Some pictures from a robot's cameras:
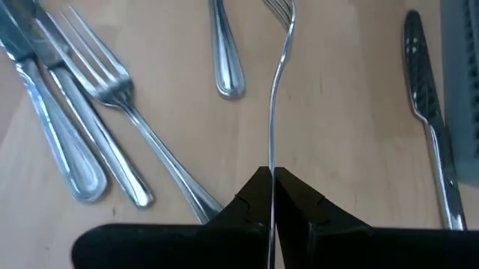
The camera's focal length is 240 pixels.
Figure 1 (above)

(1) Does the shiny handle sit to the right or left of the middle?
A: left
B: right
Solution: A
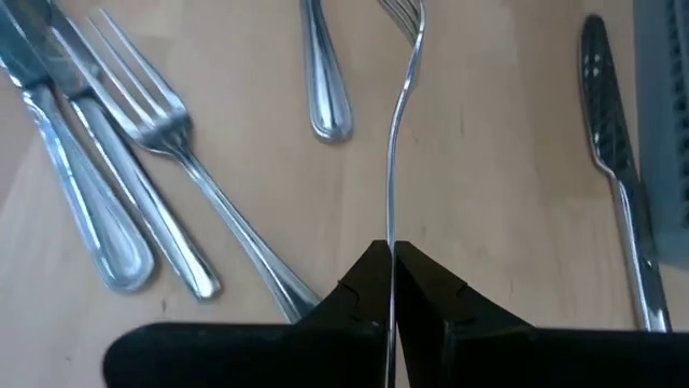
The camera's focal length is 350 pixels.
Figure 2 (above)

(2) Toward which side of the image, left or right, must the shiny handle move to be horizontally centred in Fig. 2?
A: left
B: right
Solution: B
